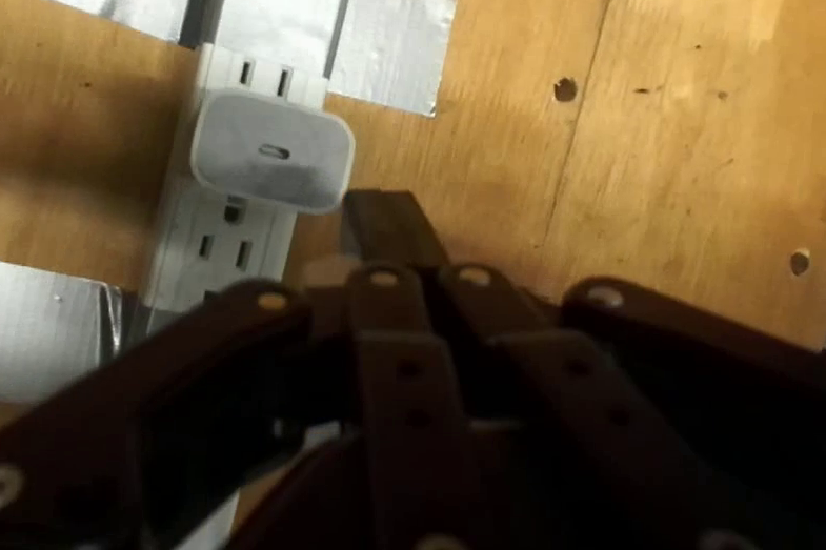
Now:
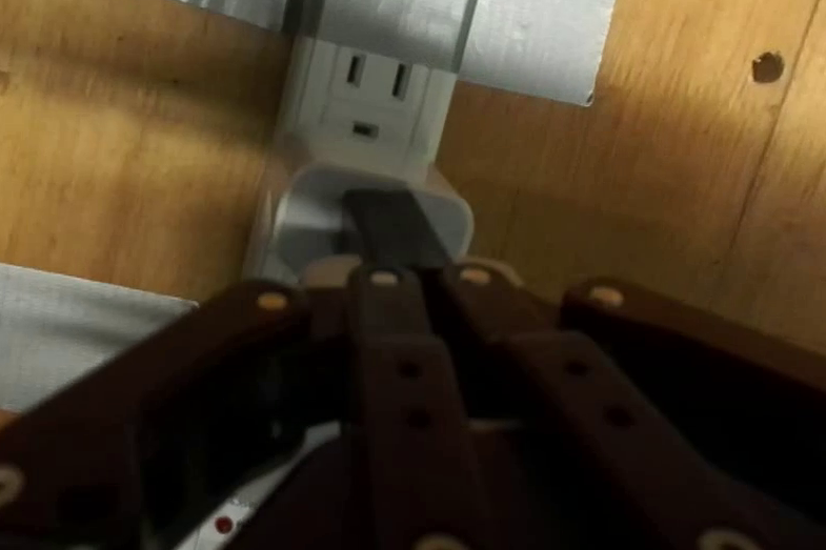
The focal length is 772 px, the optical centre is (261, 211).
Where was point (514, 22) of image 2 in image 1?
[371, 45]
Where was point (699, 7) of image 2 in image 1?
[513, 40]
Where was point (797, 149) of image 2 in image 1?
[590, 156]
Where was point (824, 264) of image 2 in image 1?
[615, 248]
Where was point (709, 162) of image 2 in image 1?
[526, 164]
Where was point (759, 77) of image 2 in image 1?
[559, 97]
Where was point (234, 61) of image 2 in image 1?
[140, 68]
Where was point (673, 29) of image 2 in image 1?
[495, 57]
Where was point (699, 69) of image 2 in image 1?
[515, 90]
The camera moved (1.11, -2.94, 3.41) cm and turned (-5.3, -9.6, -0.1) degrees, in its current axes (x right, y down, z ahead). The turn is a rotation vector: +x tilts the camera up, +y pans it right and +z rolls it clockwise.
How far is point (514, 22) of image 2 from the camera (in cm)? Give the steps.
Match in image 1: (371, 45)
Lens distortion: small
With the camera's turn undone = (371, 45) rotated by (5.3, 9.6, 0.1) degrees = (513, -40)
Parallax in y = -40 - 22 = -62 px
Pixels from centre = -40 - 211 = -251 px
Depth = (focal length * move down - pixels from centre * move ahead) / parallax = (772 * (-2.94) - (-251) * 3.41) / (-62) = (-2269.68 - (-855.91)) / (-62) = -1413.77 / (-62) = 22.8 cm
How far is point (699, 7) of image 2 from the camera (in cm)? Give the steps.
Match in image 1: (513, 40)
Lens distortion: small
With the camera's turn undone = (513, 40) rotated by (5.3, 9.6, 0.1) degrees = (676, -52)
Parallax in y = -52 - 7 = -59 px
Pixels from centre = -52 - 211 = -263 px
Depth = (focal length * move down - pixels from centre * move ahead) / parallax = (772 * (-2.94) - (-263) * 3.41) / (-59) = (-2269.68 - (-896.83)) / (-59) = -1372.85 / (-59) = 23.3 cm
